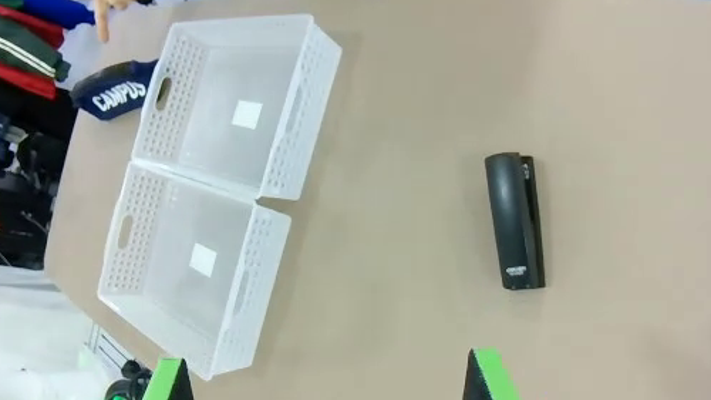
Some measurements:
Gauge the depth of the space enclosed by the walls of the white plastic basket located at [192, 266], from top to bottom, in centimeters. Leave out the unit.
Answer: 7
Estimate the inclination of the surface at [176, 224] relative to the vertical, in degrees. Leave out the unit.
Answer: 89
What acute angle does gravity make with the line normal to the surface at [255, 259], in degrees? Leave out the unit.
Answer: 81
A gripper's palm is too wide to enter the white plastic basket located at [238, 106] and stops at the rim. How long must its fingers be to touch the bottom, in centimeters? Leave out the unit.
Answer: 7
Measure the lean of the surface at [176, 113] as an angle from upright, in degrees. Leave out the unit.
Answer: 13
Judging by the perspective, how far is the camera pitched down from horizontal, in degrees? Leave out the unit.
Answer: 55
